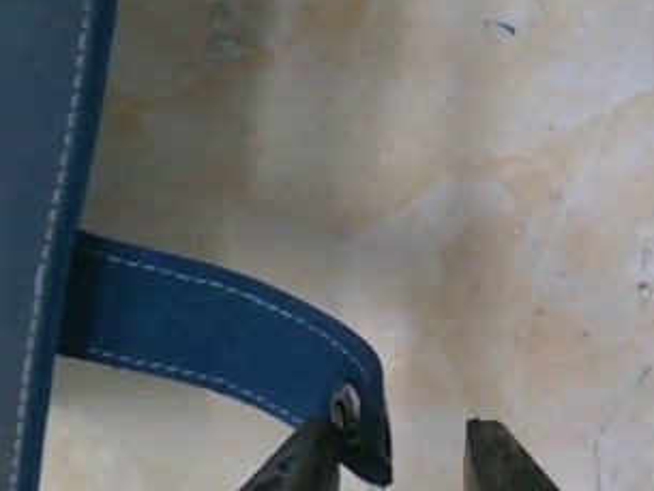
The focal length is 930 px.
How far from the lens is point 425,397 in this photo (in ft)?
0.66

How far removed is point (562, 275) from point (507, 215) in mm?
17

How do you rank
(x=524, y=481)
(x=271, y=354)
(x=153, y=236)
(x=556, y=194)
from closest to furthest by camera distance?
(x=524, y=481)
(x=271, y=354)
(x=556, y=194)
(x=153, y=236)

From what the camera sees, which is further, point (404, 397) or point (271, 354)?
point (404, 397)

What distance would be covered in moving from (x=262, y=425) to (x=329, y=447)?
0.261 feet

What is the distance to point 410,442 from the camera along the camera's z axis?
20.3 cm

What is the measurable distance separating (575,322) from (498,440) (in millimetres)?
72

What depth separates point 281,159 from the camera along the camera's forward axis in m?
0.20

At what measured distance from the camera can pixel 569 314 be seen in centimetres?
19.1

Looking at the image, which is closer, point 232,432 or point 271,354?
point 271,354

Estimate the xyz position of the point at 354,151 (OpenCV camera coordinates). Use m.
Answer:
(0.006, -0.020, 0.197)

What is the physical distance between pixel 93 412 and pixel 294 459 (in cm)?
11.1

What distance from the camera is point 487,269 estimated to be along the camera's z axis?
19.4 centimetres

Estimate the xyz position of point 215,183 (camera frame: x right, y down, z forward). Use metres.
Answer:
(-0.023, -0.013, 0.205)

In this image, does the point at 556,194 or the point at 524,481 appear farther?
the point at 556,194

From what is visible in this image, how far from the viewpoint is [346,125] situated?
0.20 metres

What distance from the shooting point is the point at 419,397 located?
0.20 metres

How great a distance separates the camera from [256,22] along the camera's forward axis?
198 millimetres

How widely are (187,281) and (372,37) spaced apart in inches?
2.62

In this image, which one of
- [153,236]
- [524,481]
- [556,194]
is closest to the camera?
[524,481]

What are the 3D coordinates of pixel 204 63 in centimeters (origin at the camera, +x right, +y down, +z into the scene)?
(-2.5, -3.8, 20.2)

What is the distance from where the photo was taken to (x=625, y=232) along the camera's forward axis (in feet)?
0.61

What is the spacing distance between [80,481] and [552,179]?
0.13 metres
